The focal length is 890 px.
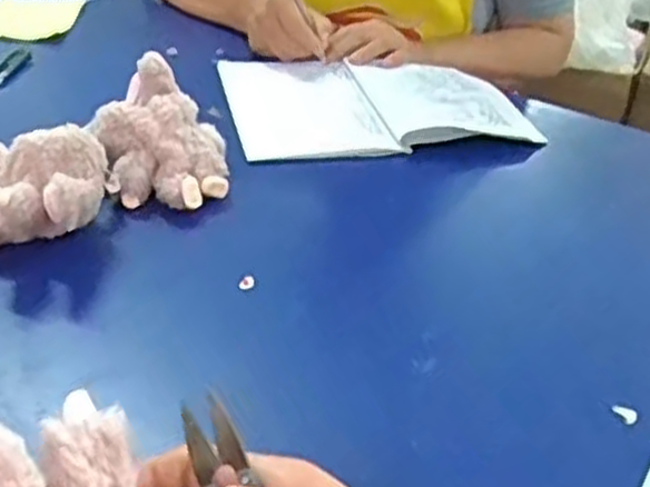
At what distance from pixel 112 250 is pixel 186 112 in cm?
12.8

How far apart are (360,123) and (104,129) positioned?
230mm

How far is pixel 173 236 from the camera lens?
0.640m

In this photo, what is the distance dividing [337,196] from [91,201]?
0.197 meters

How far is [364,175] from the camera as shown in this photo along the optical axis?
0.728 m

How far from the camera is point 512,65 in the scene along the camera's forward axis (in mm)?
1043

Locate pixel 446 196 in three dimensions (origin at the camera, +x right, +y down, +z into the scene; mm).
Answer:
(103, -40, 755)

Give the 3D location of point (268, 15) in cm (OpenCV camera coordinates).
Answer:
(-5.5, -22.4, 86.5)

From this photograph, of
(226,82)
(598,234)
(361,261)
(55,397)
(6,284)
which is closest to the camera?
(55,397)

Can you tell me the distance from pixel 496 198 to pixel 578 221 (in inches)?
2.72

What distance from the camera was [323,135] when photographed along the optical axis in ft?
2.523

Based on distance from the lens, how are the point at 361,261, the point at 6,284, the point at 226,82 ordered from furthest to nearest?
the point at 226,82 → the point at 361,261 → the point at 6,284

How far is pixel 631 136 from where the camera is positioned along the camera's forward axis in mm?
785

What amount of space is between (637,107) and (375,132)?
0.938 m

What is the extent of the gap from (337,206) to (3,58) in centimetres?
39.7

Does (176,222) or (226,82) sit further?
(226,82)

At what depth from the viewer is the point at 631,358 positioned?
1.877ft

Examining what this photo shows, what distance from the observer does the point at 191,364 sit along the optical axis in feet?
1.803

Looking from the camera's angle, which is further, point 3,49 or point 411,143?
point 3,49

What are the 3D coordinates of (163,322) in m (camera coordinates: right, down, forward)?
(-0.105, 0.052, 0.570)

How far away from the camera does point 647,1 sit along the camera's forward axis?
167.9cm

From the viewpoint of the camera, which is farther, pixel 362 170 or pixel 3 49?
pixel 3 49

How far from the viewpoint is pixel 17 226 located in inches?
22.55
